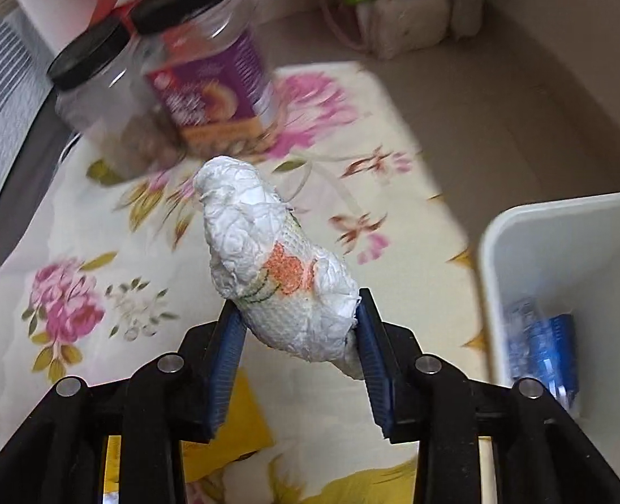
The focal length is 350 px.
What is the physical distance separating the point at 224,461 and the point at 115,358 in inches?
5.42

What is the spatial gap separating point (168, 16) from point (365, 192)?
20.6 cm

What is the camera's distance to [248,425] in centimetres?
20.4

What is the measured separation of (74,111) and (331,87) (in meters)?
0.26

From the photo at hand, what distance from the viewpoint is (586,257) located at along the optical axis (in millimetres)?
279

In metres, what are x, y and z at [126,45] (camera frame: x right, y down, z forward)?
(-0.162, -0.177, 0.235)

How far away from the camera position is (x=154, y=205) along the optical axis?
322 mm

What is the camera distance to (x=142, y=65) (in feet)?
0.77

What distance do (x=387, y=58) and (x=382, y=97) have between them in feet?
1.69

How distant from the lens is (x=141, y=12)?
0.20 meters

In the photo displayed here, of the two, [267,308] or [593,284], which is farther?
[593,284]

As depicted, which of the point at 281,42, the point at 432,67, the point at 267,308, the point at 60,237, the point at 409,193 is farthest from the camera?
the point at 281,42

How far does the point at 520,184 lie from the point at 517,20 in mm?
442

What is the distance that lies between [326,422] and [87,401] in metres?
0.17

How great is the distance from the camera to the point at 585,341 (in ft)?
1.12

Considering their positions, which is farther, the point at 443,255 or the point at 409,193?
the point at 409,193

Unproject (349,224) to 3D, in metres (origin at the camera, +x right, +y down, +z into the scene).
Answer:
(0.029, -0.020, 0.259)

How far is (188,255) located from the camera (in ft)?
0.93

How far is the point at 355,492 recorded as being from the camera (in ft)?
0.57

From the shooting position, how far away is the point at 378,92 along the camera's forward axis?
33.4 cm

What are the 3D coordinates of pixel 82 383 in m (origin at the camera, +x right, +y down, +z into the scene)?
(-0.054, 0.033, 0.066)

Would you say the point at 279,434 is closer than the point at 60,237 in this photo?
Yes

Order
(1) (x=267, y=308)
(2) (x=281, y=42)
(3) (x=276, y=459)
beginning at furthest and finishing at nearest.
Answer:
(2) (x=281, y=42)
(3) (x=276, y=459)
(1) (x=267, y=308)
